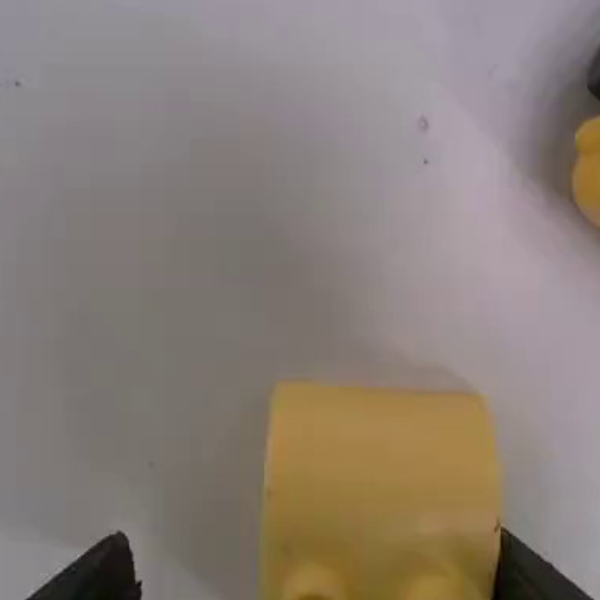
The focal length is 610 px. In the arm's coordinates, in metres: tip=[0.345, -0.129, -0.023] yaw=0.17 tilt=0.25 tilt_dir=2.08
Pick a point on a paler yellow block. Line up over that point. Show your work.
Paler yellow block: at (380, 523)
Going straight down, the gripper lands at: (305, 563)
Gap right in the picture ≈ 0.011 m
Gap up in the picture ≈ 0.017 m
Picture right, in the arm's axes = (cos(yaw), sin(yaw)) = (cos(0.17), sin(0.17)) = (0.986, 0.169)
Picture up, in the arm's axes = (-sin(yaw), cos(yaw)) = (-0.169, 0.986)
Move = gap right × picture right + gap up × picture up = 0.011 × (0.986, 0.169) + 0.017 × (-0.169, 0.986) = (0.008, 0.019) m
New position = tip + move = (0.345, -0.129) + (0.008, 0.019) = (0.353, -0.110) m
Distance to move = √(0.008² + 0.019²) = 0.021 m
Lined up before the move (within 0.02 m)? 0.021 ≥ 0.02, so no
